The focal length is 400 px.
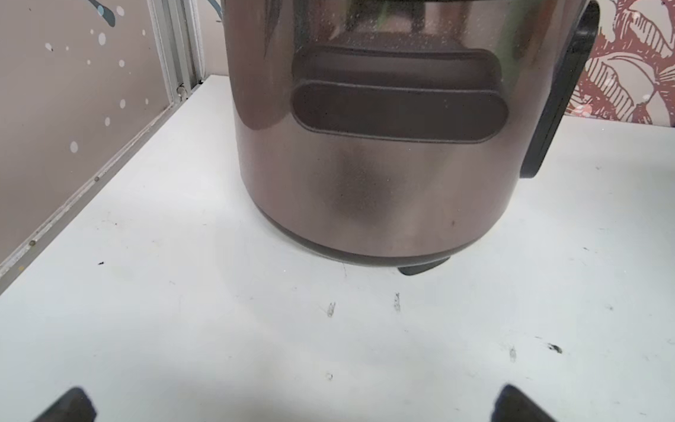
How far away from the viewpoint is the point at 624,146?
388 mm

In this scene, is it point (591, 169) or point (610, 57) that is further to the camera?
point (610, 57)

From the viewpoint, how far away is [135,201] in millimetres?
297

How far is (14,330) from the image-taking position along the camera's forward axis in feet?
0.703

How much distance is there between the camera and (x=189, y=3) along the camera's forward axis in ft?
1.455

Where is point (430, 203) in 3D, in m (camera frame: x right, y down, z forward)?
(0.045, -0.004, 0.207)

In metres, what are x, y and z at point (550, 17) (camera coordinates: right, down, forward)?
(0.081, -0.070, 0.160)

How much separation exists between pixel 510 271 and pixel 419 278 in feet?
0.195

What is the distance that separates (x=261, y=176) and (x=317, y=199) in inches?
1.56

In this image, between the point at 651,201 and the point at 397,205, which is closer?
the point at 397,205

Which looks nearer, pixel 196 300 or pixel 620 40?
pixel 196 300

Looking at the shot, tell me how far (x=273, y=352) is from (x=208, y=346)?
0.119 ft

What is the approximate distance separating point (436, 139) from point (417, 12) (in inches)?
1.66

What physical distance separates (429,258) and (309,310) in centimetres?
7.5

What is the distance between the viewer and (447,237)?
22.7 cm

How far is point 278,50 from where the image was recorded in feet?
0.536

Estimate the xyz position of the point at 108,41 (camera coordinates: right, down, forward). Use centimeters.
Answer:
(-23.4, -16.2, 37.2)

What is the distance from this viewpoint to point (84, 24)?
0.337 meters

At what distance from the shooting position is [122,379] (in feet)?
0.666

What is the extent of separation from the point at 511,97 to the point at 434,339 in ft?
0.416

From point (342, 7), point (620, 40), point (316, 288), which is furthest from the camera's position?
point (620, 40)

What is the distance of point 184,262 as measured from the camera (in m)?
0.259

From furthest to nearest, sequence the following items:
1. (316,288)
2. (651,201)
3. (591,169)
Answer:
(591,169) > (651,201) > (316,288)
